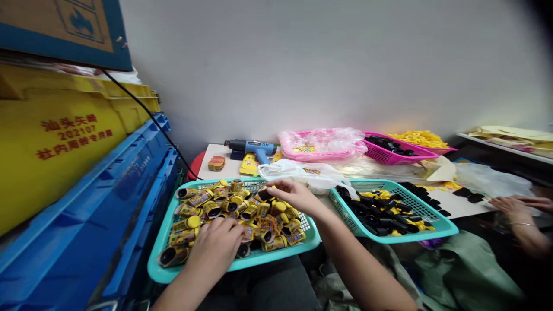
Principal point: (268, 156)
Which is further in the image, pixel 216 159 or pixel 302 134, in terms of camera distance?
pixel 302 134

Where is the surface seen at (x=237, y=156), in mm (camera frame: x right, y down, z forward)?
(-148, 0, 644)

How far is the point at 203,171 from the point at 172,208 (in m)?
0.261

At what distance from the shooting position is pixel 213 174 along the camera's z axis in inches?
22.66

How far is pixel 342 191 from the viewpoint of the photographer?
20.34 inches

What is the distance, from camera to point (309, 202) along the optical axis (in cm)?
24.9

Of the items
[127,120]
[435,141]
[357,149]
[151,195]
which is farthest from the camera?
[435,141]

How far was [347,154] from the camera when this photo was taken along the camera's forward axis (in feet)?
1.878

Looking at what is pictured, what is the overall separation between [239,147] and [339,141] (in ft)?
1.588

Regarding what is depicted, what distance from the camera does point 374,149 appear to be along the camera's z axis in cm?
65.7

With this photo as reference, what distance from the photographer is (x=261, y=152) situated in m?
0.623

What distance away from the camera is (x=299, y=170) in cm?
52.5

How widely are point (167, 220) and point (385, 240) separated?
1.777 feet

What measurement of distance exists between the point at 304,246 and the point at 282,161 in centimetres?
32.3

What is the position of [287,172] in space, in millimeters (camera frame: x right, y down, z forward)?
(70, 76, 503)

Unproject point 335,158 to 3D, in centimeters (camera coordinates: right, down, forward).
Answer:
(29.0, 1.0, 58.9)

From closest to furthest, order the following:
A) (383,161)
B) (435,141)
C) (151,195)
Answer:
(151,195) < (383,161) < (435,141)

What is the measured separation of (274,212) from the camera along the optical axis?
36.5 cm

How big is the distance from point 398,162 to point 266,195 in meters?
0.684

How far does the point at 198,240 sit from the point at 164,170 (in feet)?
1.395

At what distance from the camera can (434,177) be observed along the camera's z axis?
0.771 m

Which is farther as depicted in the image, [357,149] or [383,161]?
[383,161]

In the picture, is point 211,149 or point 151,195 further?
point 211,149
